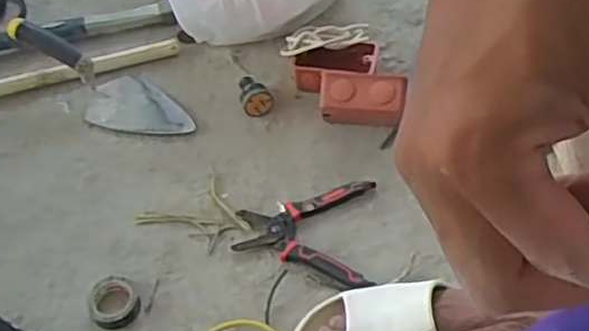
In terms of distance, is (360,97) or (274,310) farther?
(360,97)

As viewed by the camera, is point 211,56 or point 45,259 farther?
point 211,56

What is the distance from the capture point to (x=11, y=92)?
0.93 meters

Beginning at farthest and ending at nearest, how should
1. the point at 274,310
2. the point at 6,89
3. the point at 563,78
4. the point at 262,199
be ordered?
the point at 6,89 → the point at 262,199 → the point at 274,310 → the point at 563,78

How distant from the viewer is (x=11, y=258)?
2.570ft

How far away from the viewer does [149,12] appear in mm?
996

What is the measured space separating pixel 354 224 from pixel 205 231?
6.55 inches

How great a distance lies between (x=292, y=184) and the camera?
32.50 inches

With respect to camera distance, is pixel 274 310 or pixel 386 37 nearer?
pixel 274 310

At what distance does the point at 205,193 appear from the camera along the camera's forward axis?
0.82m

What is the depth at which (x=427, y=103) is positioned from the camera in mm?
196

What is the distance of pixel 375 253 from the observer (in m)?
0.76

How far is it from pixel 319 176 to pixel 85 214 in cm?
27.3

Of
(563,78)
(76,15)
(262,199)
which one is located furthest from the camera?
(76,15)

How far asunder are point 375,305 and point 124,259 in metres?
0.29

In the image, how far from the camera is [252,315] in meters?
0.73

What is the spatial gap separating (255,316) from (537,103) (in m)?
0.59

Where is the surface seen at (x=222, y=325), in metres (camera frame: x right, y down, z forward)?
(-0.073, 0.162, 0.712)

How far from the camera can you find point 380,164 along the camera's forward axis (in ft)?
2.74

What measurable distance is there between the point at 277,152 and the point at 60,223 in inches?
10.41

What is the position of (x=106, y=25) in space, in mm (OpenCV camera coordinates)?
(-262, -195, 981)

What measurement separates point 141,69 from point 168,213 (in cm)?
24.2

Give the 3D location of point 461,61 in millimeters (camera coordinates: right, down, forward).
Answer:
(45, -28, 190)
